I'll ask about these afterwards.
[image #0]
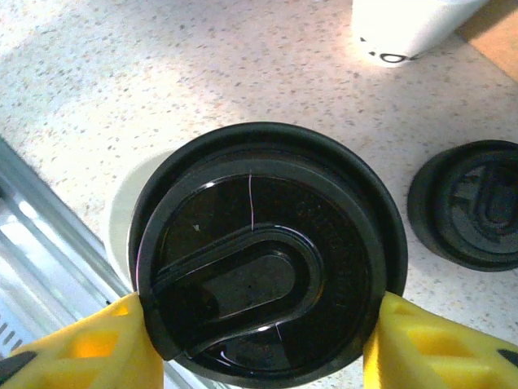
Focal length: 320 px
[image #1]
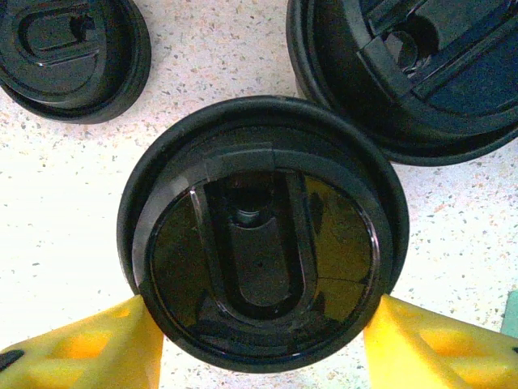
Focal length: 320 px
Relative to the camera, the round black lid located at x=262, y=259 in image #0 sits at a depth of 9 centimeters.
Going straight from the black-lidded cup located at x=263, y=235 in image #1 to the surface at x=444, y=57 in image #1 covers 6 centimeters.
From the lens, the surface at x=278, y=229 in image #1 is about 8 centimeters away.
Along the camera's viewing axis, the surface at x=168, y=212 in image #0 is 8 centimeters out.
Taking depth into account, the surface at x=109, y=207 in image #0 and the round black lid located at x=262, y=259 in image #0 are 12 centimeters apart.
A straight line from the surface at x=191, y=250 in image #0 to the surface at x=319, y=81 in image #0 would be 21 centimeters long.
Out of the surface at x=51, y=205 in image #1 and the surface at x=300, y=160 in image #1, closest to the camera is the surface at x=300, y=160 in image #1.
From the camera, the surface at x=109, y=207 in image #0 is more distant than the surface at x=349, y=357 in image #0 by 8 centimeters.
